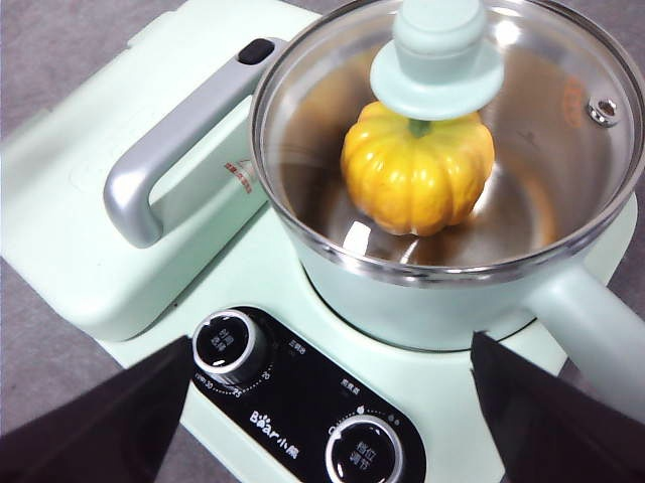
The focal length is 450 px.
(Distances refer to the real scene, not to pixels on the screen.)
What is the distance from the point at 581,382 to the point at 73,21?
63.6 cm

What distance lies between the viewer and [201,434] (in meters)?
0.224

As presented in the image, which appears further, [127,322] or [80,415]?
[127,322]

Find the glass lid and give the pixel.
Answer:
(564,151)

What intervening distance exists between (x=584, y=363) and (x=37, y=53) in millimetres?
612

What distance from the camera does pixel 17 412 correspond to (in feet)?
0.991

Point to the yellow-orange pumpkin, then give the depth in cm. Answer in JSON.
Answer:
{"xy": [418, 166], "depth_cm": 22.3}

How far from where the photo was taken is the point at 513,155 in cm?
23.6

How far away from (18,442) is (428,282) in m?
0.119

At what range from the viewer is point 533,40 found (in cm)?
20.1

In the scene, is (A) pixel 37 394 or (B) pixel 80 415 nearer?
(B) pixel 80 415

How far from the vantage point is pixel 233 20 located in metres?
0.334

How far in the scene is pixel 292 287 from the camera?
0.838 ft

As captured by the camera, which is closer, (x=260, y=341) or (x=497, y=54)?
(x=497, y=54)

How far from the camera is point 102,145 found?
11.18 inches

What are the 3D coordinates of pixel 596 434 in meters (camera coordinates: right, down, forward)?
(0.043, 0.032, 0.074)

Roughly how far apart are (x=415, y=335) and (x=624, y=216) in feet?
0.467

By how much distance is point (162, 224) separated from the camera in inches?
9.52

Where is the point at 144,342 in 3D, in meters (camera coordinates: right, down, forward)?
(-0.102, 0.056, 0.250)
